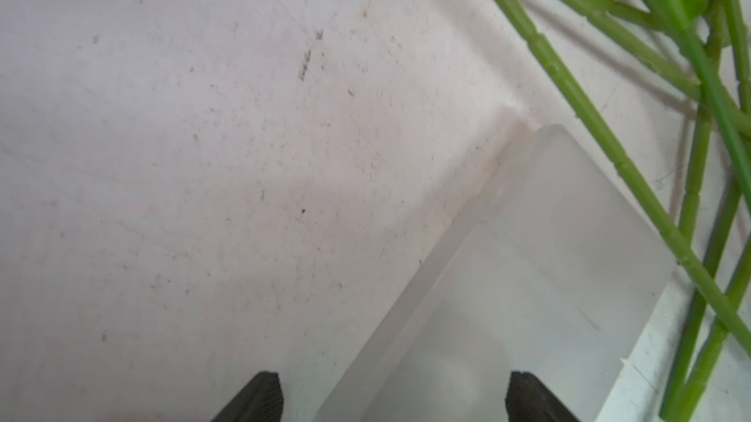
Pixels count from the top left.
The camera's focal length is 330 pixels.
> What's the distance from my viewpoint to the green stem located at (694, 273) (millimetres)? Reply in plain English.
Roughly 127 mm from the viewpoint.
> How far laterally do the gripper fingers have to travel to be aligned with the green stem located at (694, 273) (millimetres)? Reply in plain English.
Approximately 117 mm to the right.
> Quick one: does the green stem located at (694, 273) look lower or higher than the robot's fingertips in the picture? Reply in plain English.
The green stem located at (694, 273) is higher in the picture.
